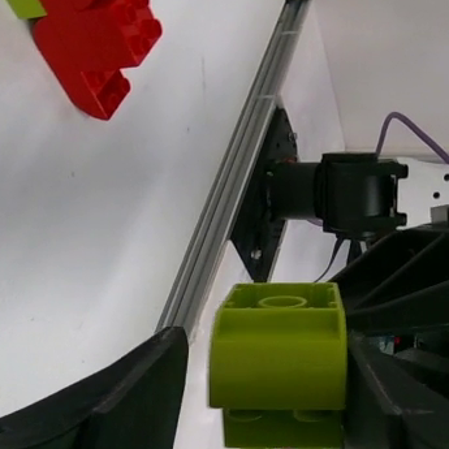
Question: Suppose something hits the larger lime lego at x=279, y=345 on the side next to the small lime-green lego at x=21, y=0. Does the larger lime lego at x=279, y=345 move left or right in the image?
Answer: right

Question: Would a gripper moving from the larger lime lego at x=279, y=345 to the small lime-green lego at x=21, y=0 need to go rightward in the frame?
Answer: no

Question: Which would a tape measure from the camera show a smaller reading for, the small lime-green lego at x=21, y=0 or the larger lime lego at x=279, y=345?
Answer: the larger lime lego

